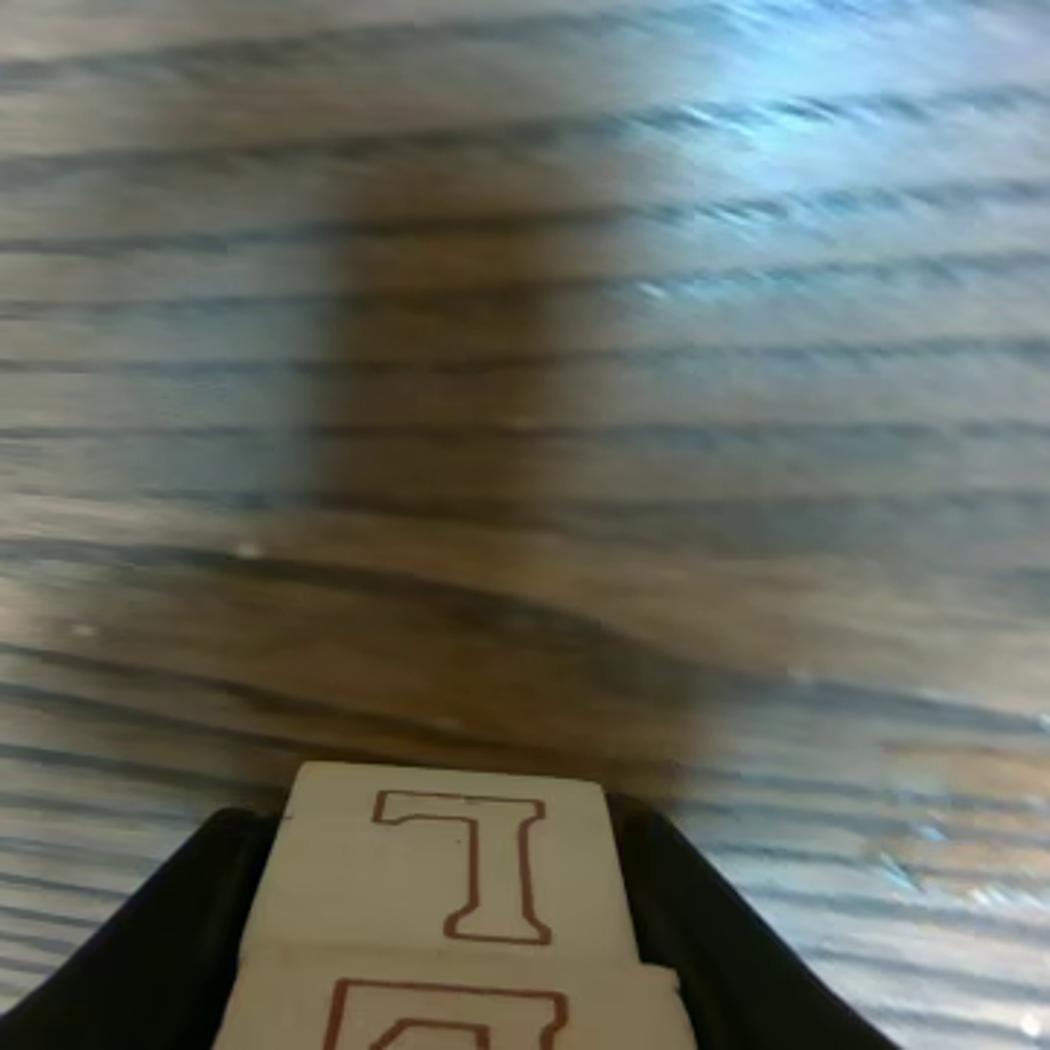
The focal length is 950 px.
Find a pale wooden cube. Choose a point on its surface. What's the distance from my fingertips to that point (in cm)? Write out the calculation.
Where the fingertips would meet: pixel (406, 863), depth ~ 9.5 cm
Pale wooden cube: pixel (430, 858), depth ~ 8.4 cm
Forward = object depth - fingertip depth = 8.4 - 9.5 = -1.1 cm
Right of the fingertips ~ 0.2 cm
Down from the fingertips ~ -0.4 cm
Distance = sqrt(forward**2 + right**2 + down**2) = sqrt((-1.1)**2 + 0.2**2 + (-0.4)**2) = 1.2 cm
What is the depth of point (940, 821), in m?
0.09
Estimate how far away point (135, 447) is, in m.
0.09
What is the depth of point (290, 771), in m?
0.10
